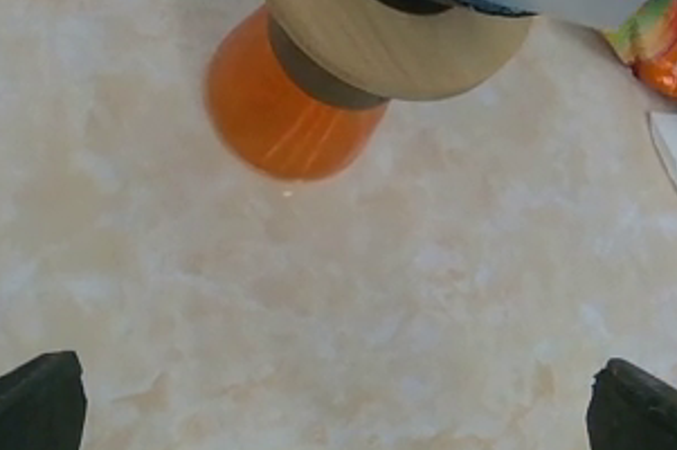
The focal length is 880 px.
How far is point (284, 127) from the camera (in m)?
0.408
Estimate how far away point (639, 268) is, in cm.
52.2
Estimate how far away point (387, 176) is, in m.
0.473
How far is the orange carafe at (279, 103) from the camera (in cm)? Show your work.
Physical size: about 8.4 cm
Edge pixels: (216, 54), (353, 160)
Size in the image = sqrt((353 - 216)^2 + (160 - 54)^2) = 173 px
Depth = focal length * physical size / size in the image = 880 * 8.4 / 173 = 42.7 cm
